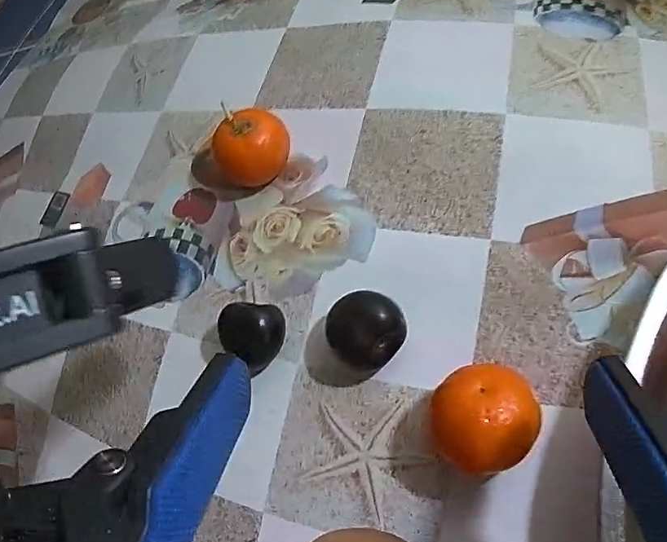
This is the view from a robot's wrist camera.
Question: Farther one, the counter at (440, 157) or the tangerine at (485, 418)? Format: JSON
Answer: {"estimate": "counter"}

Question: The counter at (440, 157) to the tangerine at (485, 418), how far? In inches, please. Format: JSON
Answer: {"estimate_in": 4.6}

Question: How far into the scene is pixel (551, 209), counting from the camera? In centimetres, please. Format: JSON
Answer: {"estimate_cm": 18.5}

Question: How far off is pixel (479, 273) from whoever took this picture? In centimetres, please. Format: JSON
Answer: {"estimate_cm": 18.6}

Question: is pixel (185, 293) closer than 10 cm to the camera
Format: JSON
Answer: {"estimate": false}

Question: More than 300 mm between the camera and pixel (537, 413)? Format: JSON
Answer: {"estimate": false}

